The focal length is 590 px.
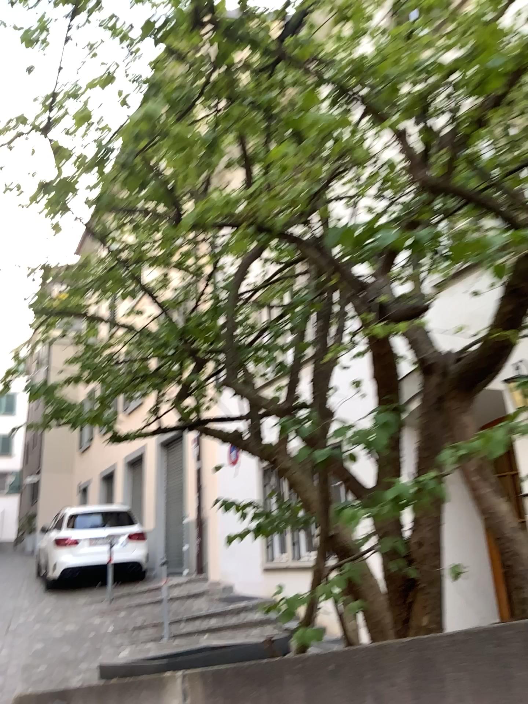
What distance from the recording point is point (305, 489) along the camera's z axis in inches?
89.3

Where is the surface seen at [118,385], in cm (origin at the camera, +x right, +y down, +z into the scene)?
(-63, 15, 252)

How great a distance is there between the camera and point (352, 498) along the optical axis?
198 centimetres

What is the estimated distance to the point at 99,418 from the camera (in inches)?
104

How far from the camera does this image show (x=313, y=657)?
53.1 inches

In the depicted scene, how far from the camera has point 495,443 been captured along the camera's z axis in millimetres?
1024

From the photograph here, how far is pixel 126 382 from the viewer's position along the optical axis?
2.54 meters

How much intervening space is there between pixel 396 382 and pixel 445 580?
0.56 metres

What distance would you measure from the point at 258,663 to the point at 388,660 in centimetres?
39

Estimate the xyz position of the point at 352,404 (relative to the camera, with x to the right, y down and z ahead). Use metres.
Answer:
(0.44, 0.28, 3.00)

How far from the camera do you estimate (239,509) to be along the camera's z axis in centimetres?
238

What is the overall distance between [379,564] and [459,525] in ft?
1.11

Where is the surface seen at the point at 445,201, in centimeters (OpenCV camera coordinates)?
(57, -48, 188)

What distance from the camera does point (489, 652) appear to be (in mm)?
1035

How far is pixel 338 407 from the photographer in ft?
9.88

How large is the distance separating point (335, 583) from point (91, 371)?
4.25 feet
